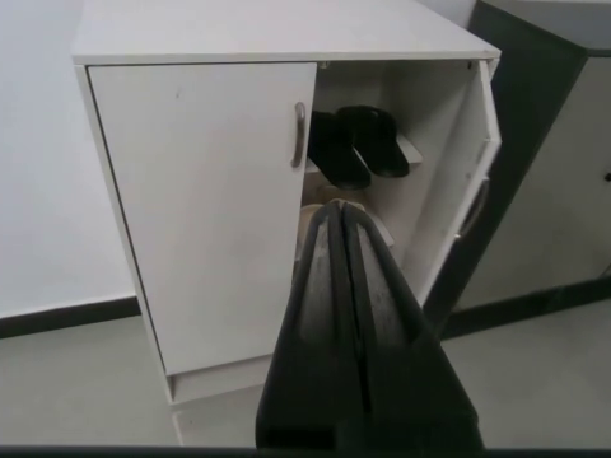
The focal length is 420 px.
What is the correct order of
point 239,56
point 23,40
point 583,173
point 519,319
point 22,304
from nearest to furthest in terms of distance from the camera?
point 239,56
point 23,40
point 583,173
point 22,304
point 519,319

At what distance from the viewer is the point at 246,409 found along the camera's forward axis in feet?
3.194

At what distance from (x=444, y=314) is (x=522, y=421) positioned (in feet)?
1.180

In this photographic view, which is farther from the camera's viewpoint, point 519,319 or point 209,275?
point 519,319

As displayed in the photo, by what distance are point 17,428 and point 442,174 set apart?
102.3 cm

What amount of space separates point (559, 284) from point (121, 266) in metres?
1.171

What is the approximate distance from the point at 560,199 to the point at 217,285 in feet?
2.323

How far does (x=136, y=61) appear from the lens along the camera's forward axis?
0.414m

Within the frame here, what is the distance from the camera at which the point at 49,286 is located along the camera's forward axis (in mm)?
981

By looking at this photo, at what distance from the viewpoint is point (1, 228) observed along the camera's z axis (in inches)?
33.15

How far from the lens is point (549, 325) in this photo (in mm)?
1286

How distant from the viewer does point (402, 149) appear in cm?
76.0

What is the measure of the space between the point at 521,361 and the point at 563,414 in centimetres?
16.0

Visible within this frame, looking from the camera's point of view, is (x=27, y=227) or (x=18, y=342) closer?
(x=27, y=227)

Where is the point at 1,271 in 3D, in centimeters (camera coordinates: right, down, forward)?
(-67.1, 9.4, 91.6)

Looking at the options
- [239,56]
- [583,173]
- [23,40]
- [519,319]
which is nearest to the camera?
[239,56]

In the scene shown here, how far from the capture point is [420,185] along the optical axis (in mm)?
767

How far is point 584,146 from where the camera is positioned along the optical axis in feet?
2.486

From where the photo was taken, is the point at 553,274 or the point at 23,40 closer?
the point at 23,40

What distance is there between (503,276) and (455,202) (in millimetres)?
412

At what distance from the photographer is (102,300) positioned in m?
1.056

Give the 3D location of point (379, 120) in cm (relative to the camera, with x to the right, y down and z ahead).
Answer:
(13.8, -20.1, 77.2)

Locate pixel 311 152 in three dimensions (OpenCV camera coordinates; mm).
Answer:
(10, -128, 692)
